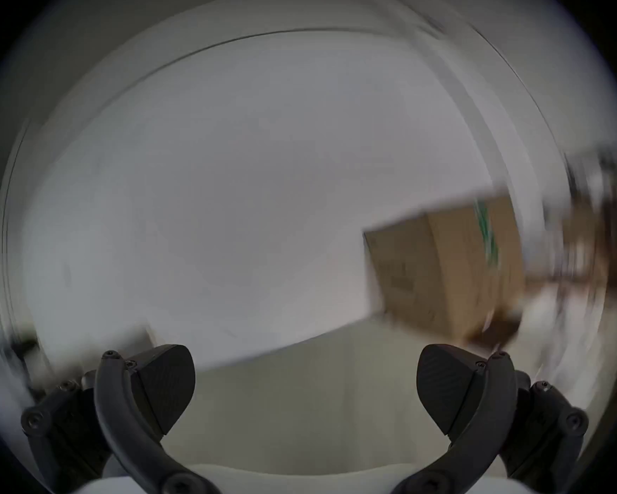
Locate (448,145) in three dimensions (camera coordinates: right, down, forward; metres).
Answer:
(1.032, -0.750, 1.122)

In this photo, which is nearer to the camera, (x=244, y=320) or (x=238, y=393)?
(x=238, y=393)

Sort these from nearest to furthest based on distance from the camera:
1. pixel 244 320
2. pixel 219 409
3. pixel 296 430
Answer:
pixel 296 430 < pixel 219 409 < pixel 244 320

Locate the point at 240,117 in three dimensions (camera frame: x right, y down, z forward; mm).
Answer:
(-447, -876, 1119)

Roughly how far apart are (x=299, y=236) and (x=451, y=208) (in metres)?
0.762

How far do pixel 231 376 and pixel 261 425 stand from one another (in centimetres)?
50.5

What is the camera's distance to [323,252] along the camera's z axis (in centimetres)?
108.8

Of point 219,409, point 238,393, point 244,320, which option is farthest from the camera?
point 244,320

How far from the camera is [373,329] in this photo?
92.4 cm

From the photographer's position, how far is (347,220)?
1097 mm

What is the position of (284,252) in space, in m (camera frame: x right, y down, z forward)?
(-0.131, 0.031, 1.084)

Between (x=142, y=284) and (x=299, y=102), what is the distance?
1643mm

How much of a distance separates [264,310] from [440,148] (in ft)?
5.236

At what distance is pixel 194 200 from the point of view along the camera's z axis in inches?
42.99

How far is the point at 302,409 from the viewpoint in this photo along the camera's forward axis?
1.658ft

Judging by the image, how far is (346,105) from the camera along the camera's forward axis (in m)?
1.127

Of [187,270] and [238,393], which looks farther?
[187,270]

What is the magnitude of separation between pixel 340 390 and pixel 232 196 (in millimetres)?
1093

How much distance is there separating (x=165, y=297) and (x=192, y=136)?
110.8 centimetres

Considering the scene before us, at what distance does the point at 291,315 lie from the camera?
42.11 inches

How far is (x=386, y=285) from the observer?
1.061m

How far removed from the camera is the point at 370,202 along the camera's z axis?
110.2 cm
